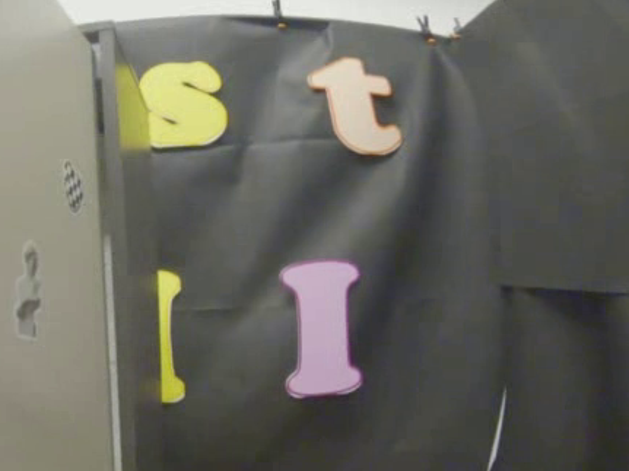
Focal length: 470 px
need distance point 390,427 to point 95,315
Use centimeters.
Approximately 78.4 cm
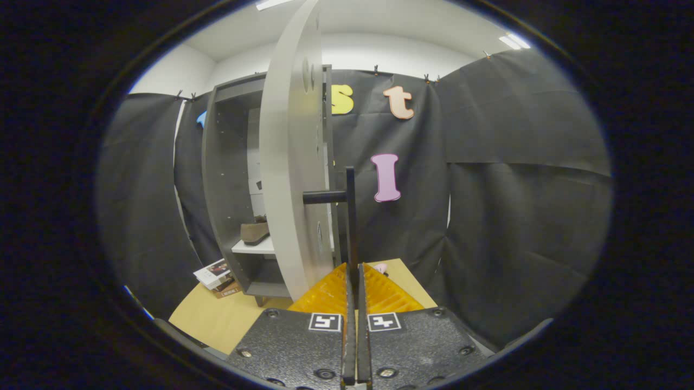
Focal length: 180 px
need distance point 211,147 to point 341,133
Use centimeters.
Approximately 66.9 cm
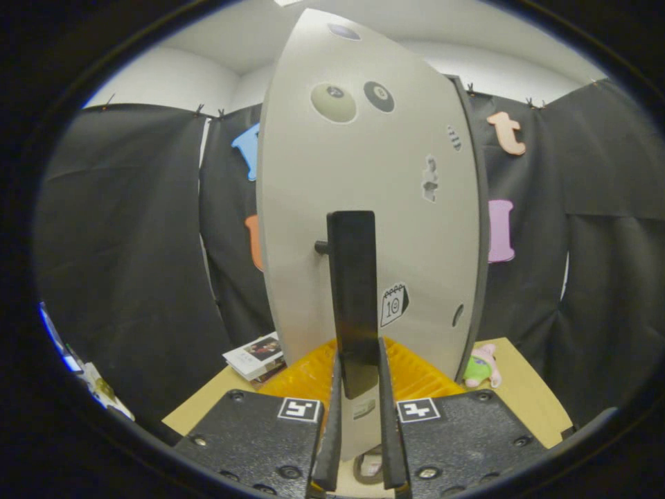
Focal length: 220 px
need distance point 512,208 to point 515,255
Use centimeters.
Approximately 23.8 cm
